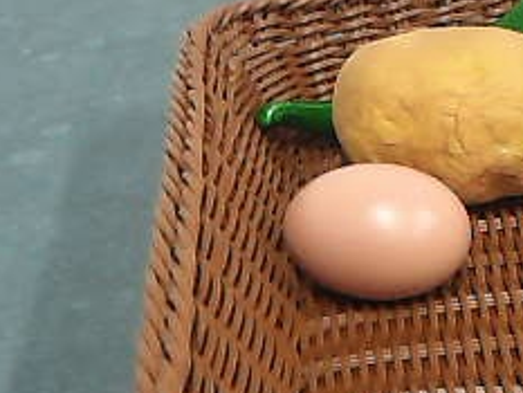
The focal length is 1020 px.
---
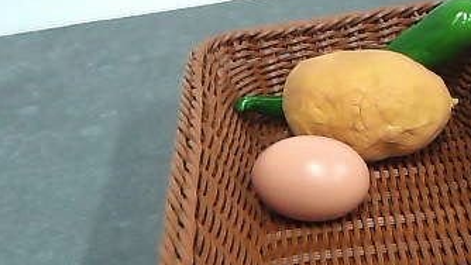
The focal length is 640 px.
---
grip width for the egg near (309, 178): 6cm.
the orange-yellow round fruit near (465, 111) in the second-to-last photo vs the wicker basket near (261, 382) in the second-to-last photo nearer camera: The wicker basket.
